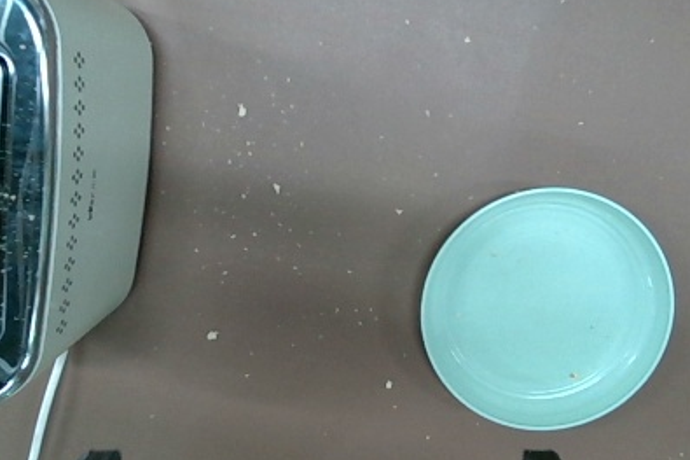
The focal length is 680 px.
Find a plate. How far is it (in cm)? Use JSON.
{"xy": [549, 301], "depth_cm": 54.7}
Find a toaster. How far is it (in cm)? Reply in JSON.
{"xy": [14, 74], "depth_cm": 34.3}
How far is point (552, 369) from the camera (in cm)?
55.7
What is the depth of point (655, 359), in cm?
54.2
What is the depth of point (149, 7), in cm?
51.4
